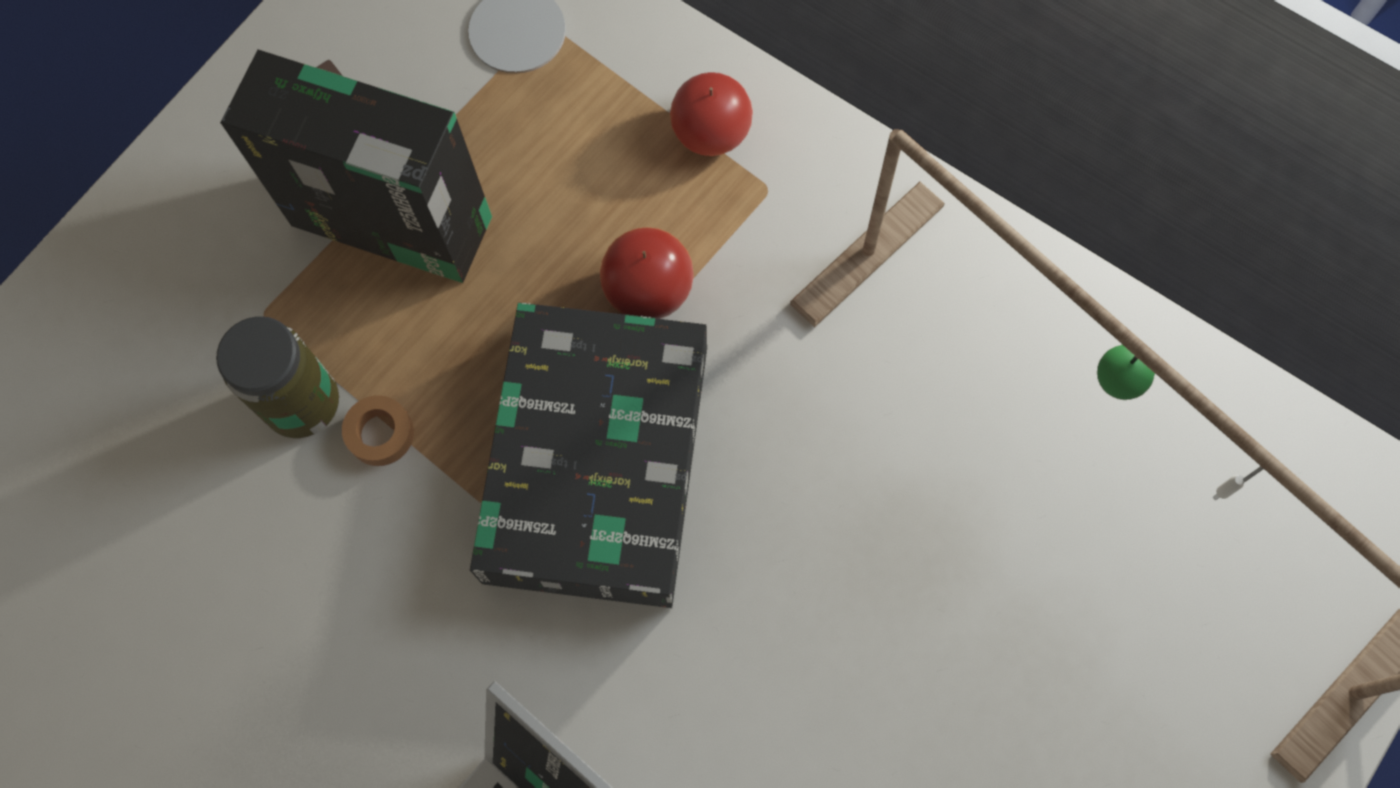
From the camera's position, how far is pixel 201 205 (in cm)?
125.0

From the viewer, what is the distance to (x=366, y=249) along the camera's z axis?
48.35 inches

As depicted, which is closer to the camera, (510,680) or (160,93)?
(510,680)

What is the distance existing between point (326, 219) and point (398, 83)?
169 mm

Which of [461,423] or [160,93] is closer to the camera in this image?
[461,423]

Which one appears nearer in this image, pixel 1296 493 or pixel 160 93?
pixel 1296 493

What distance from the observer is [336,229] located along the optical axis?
47.46 inches

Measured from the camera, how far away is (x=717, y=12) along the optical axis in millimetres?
1674

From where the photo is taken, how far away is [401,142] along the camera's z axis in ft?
3.47

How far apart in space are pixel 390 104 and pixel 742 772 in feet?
1.89

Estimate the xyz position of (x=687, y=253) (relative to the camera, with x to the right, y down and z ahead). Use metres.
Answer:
(-0.010, -0.116, 1.176)

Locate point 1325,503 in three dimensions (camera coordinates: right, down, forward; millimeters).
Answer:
(409, 72, 929)

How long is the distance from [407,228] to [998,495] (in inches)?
20.66

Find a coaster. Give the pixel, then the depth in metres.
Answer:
(517, 33), 1.293 metres

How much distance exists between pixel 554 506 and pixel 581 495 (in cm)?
2.2

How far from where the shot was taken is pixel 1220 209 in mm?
1379

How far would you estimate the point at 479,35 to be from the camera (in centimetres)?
129.3

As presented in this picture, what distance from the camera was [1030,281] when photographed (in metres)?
1.22
